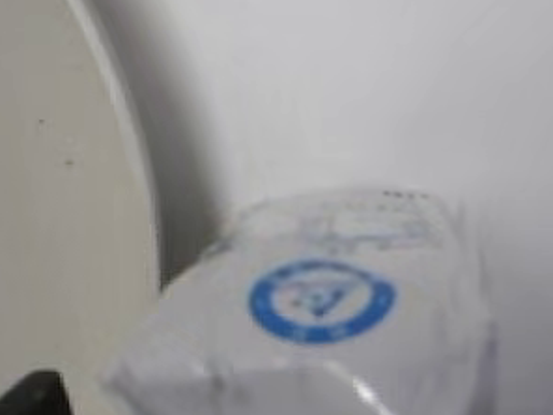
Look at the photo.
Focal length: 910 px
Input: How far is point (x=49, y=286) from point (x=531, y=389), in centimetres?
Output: 10.3 centimeters.
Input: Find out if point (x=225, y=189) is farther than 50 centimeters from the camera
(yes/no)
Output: No.
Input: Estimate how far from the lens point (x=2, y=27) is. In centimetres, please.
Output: 19.0 centimeters.
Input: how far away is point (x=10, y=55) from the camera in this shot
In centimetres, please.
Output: 19.1 centimeters.
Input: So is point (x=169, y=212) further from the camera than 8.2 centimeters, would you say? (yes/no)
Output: Yes.
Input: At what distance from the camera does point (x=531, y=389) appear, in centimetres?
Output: 18.8 centimeters.
